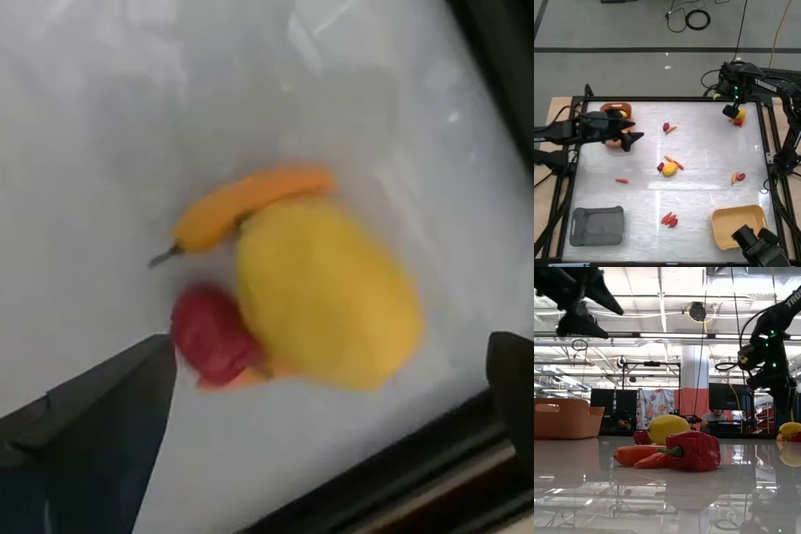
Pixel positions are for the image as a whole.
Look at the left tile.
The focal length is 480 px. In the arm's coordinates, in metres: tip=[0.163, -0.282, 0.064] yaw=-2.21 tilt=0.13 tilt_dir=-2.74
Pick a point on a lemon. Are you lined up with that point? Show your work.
Lemon: pixel (325, 294)
Going straight down, the gripper lands at: (305, 285)
Error right in the image ≈ 0.006 m
Error up in the image ≈ -0.003 m
Image right, in the arm's axes = (cos(yaw), sin(yaw)) = (cos(-2.21), sin(-2.21)) = (-0.597, -0.803)
Image up, in the arm's axes = (-sin(yaw), cos(yaw)) = (0.803, -0.597)
Move = error right * image right + error up * image up = 0.006 * (-0.597, -0.803) + (-0.003) * (0.803, -0.597) = (-0.006, -0.003) m
New position = tip + move = (0.163, -0.282) + (-0.006, -0.003) = (0.157, -0.285) m
Length of the move = sqrt((-0.006)^2 + (-0.003)^2) = 0.007 m
Lined up (within 0.02 m)? 0.007 < 0.02, so yes
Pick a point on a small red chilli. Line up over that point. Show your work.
Small red chilli: pixel (214, 334)
Going straight down, the gripper lands at: (305, 285)
Error right in the image ≈ -0.028 m
Error up in the image ≈ -0.031 m
Image right, in the arm's axes = (cos(yaw), sin(yaw)) = (cos(-2.21), sin(-2.21)) = (-0.597, -0.803)
Image up, in the arm's axes = (-sin(yaw), cos(yaw)) = (0.803, -0.597)
Move = error right * image right + error up * image up = -0.028 * (-0.597, -0.803) + (-0.031) * (0.803, -0.597) = (-0.008, 0.041) m
New position = tip + move = (0.163, -0.282) + (-0.008, 0.041) = (0.155, -0.241) m
Length of the move = sqrt((-0.008)^2 + 0.041^2) = 0.042 m
Lined up before moving (within 0.02 m)? 0.042 >= 0.02, so no
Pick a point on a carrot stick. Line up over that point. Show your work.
Carrot stick: pixel (250, 199)
Going straight down, the gripper lands at: (305, 285)
Error right in the image ≈ -0.014 m
Error up in the image ≈ 0.018 m
Image right, in the arm's axes = (cos(yaw), sin(yaw)) = (cos(-2.21), sin(-2.21)) = (-0.597, -0.803)
Image up, in the arm's axes = (-sin(yaw), cos(yaw)) = (0.803, -0.597)
Move = error right * image right + error up * image up = -0.014 * (-0.597, -0.803) + 0.018 * (0.803, -0.597) = (0.023, 0.000) m
New position = tip + move = (0.163, -0.282) + (0.023, 0.000) = (0.186, -0.282) m
Length of the move = sqrt(0.023^2 + 0.000^2) = 0.023 m
Lined up before moving (within 0.02 m)? 0.023 >= 0.02, so no
